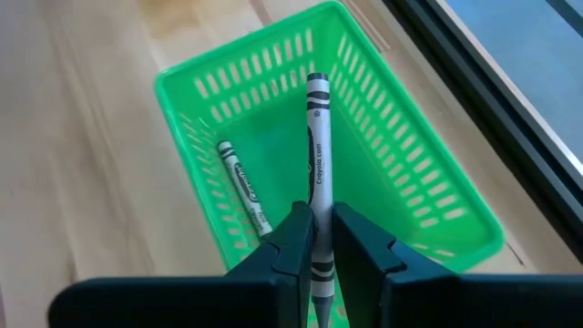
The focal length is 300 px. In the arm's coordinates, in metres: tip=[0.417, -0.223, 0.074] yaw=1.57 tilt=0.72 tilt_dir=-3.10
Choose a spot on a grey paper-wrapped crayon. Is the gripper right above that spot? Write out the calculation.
Grey paper-wrapped crayon: at (317, 156)
Going straight down, the gripper lands at: (318, 238)
Gap right in the picture ~ -0.003 m
Gap up in the picture ~ 0.018 m
Picture right, in the arm's axes = (cos(yaw), sin(yaw)) = (cos(1.57), sin(1.57)) = (0.001, 1.000)
Picture up, in the arm's axes = (-sin(yaw), cos(yaw)) = (-1.000, 0.001)
Move = gap right * picture right + gap up * picture up = -0.003 * (0.001, 1.000) + 0.018 * (-1.000, 0.001) = (-0.018, -0.003) m
Target = tip + move = (0.417, -0.223) + (-0.018, -0.003) = (0.399, -0.226) m
Length of the move = sqrt((-0.018)**2 + (-0.003)**2) = 0.018 m
Lined up (within 0.02 m)? 0.018 < 0.02, so yes
